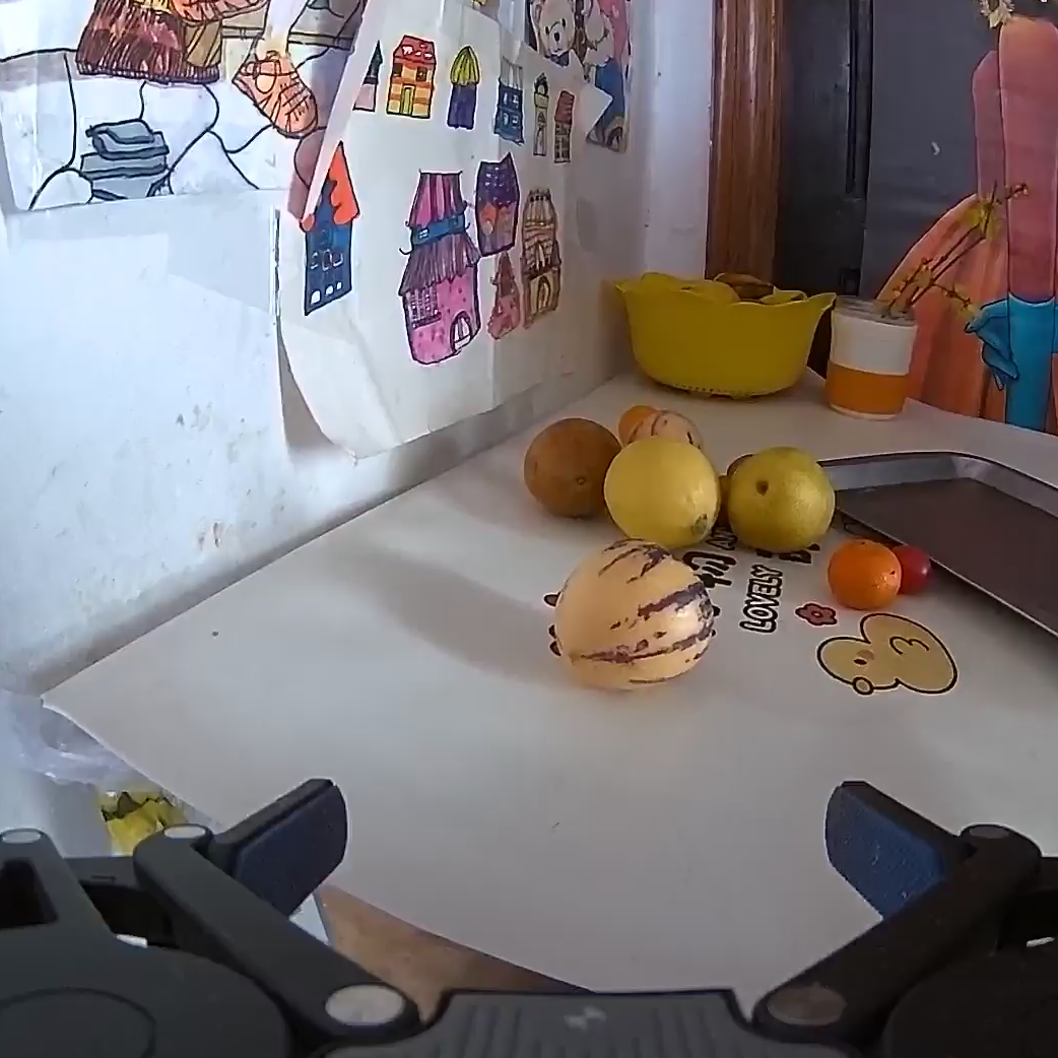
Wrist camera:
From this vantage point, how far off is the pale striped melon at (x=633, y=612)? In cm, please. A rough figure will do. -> roughly 24 cm
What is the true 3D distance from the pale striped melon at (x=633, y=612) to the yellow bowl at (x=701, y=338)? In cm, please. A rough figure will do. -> roughly 45 cm
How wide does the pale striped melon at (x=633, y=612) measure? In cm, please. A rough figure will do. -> roughly 5 cm
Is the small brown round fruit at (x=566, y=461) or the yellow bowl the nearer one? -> the small brown round fruit
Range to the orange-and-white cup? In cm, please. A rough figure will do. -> roughly 62 cm
